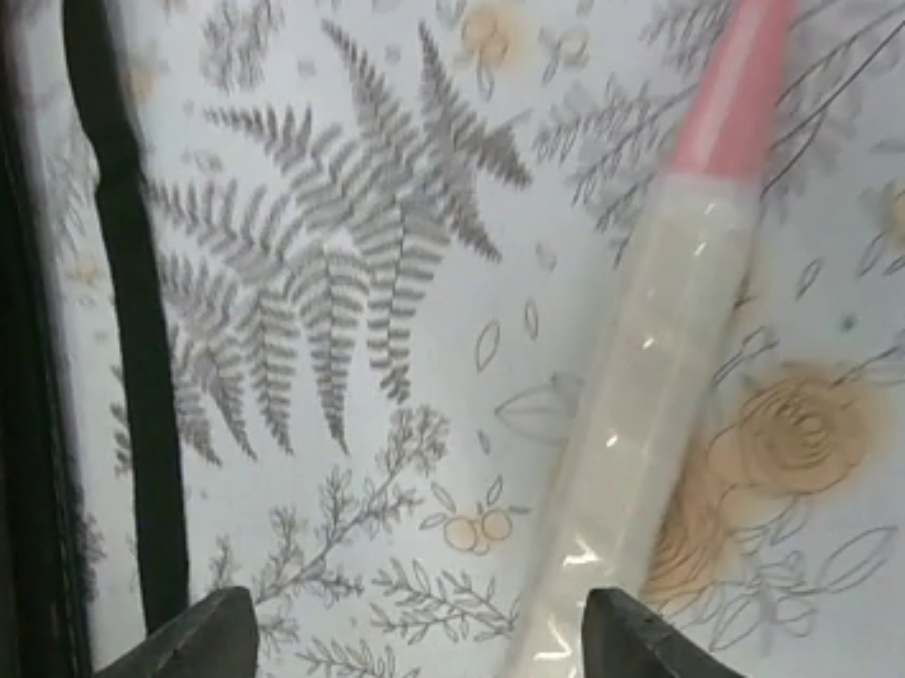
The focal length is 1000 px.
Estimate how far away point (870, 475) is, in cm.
21.8
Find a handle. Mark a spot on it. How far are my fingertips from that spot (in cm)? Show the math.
Where the fingertips would meet: pixel (411, 620), depth ≈ 14.9 cm
Handle: pixel (618, 505), depth ≈ 22.0 cm
Ahead = object depth − fingertip depth = 22.0 − 14.9 = 7.1 cm
Right of the fingertips ≈ 4.5 cm
Down from the fingertips ≈ -1.6 cm
Straight-line distance = √(ahead² + right² + down²) = √(7.1² + 4.5² + (-1.6)²) = 8.6 cm
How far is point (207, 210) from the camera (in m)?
0.282
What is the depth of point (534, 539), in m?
0.255
